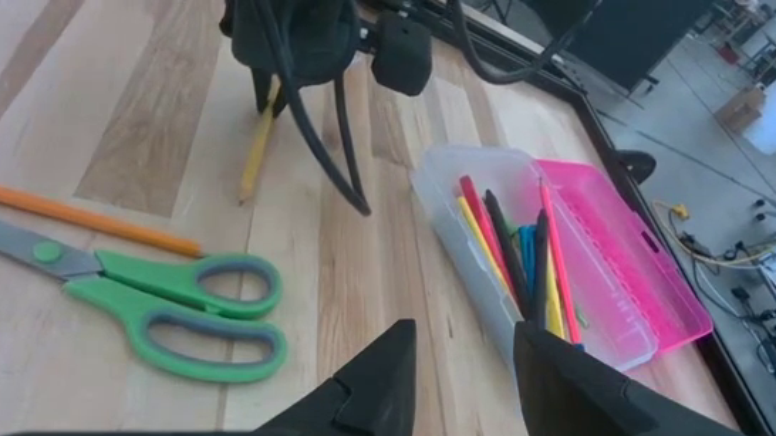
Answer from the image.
Quick one: lateral offset from the jaws to the pencil at column 543, row 189 in centimetres? Round it. Write numbers in words.
=> ten centimetres right
how far do the fingers have to go forward to get to the scissors
(Unit: centimetres) Round it. Write numbers in words.
=> eleven centimetres
gripper has to go right for the scissors? (Y/N)
=> N
I'd like the distance from the camera to the pencil at column 543, row 189. (Unit: centimetres) Round it. Write numbers in words.
=> forty-two centimetres
